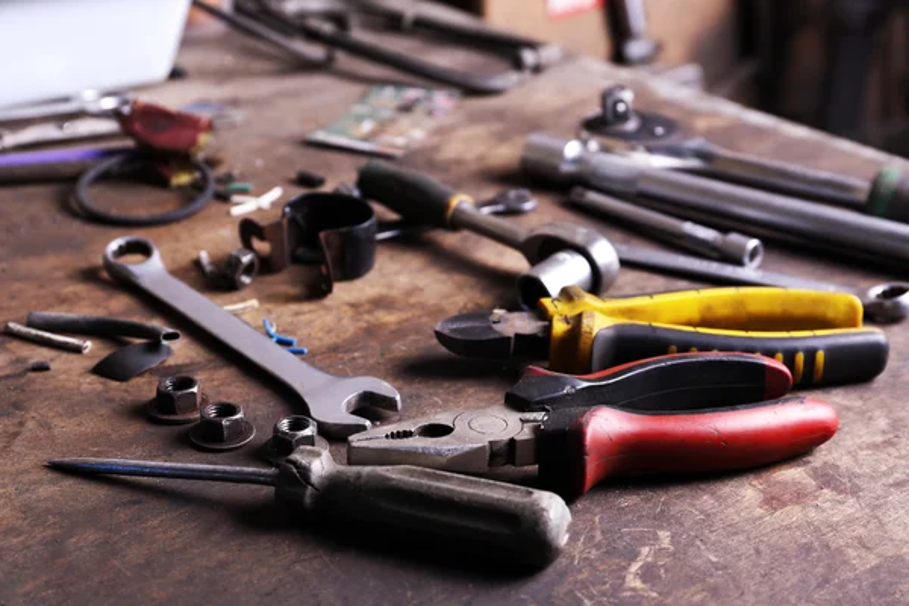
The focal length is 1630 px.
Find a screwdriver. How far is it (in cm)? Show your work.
Location: (388, 500)
Opposite edges: (47, 464), (565, 527)
Apparent size = sqrt((565 - 47)**2 + (527 - 464)**2) = 522 px
True size ~ 17.3 cm
Distance from the camera = focal length * true size / apparent size = 1630 * 17.3 / 522 = 54.0 cm
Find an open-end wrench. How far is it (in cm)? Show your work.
Location: (253, 343)
Opposite edges: (105, 249), (399, 409)
Apparent size = sqrt((399 - 105)**2 + (409 - 249)**2) = 335 px
True size ~ 13.4 cm
Distance from the camera = focal length * true size / apparent size = 1630 * 13.4 / 335 = 65.2 cm
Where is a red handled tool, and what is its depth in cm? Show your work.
Location: (620, 421)
Opposite edges: (347, 449), (829, 408)
Apparent size = sqrt((829 - 347)**2 + (449 - 408)**2) = 484 px
True size ~ 17.1 cm
Distance from the camera = focal length * true size / apparent size = 1630 * 17.1 / 484 = 57.6 cm
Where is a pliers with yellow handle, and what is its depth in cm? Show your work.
Location: (682, 329)
Opposite edges: (437, 329), (882, 332)
Apparent size = sqrt((882 - 437)**2 + (332 - 329)**2) = 445 px
True size ~ 17.4 cm
Distance from the camera = focal length * true size / apparent size = 1630 * 17.4 / 445 = 63.7 cm
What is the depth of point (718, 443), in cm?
57.4
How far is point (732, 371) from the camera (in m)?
0.60
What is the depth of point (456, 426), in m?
0.58
